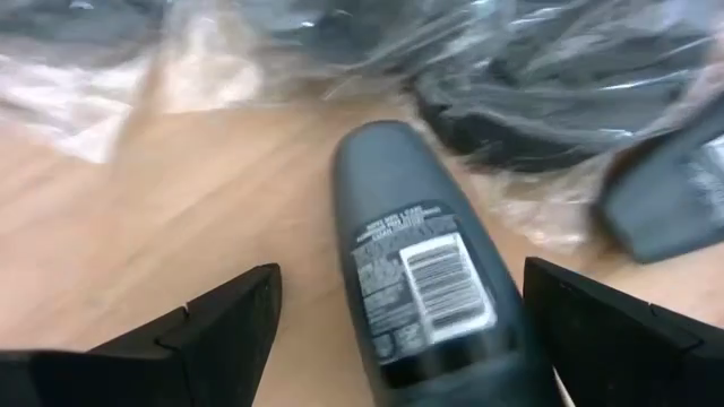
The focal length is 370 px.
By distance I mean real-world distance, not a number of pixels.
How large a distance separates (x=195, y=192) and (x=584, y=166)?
12.6cm

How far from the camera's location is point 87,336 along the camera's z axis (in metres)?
0.10

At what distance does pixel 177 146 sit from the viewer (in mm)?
104

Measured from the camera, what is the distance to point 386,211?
3.59 inches

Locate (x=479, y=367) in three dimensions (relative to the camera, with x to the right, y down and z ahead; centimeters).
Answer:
(2.4, 3.4, 7.8)

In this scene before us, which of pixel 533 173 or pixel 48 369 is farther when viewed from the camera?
pixel 533 173

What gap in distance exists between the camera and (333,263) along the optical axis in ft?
0.36

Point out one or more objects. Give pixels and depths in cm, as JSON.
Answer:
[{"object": "dark grey bottle", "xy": [413, 266], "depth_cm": 8.5}]

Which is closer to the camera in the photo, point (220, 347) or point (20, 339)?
point (220, 347)

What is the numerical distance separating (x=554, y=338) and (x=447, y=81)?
0.08 meters

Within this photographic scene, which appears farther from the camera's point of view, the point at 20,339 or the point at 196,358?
the point at 20,339

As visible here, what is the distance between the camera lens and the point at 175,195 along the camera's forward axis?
0.10m

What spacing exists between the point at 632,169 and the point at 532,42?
0.163 ft

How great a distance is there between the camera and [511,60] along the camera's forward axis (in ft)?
0.36

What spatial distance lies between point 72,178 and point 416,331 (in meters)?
0.10

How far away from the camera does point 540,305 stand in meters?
0.10

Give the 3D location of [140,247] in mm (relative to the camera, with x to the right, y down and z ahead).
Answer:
(-62, 11, 101)

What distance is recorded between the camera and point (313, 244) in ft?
0.36
